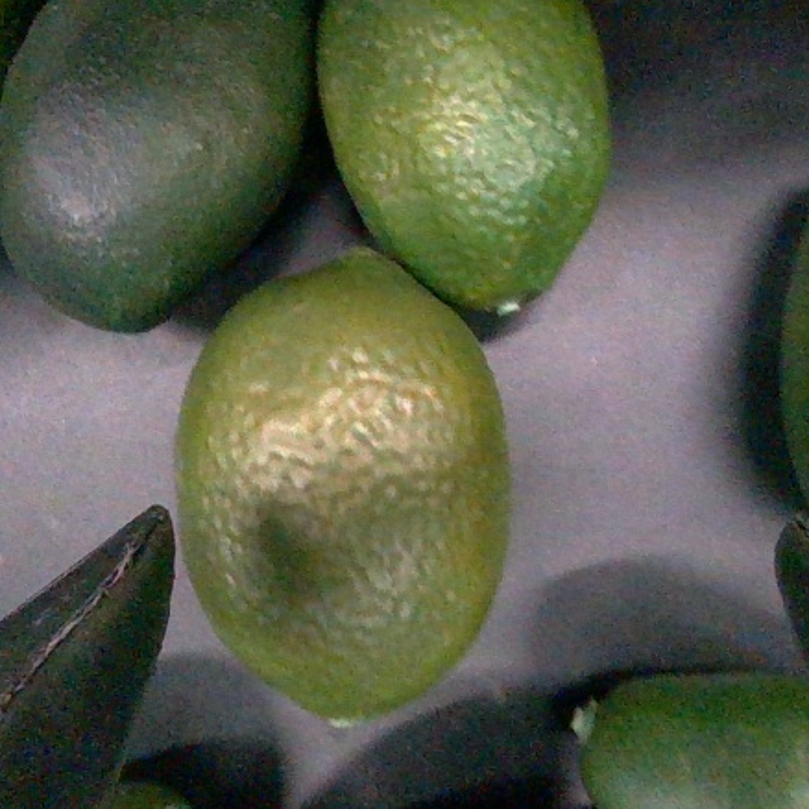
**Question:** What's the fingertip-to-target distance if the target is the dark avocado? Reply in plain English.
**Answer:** The dark avocado is 93mm away.

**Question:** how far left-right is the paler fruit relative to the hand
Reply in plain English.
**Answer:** It comes to 20mm left.

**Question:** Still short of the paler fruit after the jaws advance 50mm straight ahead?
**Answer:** no

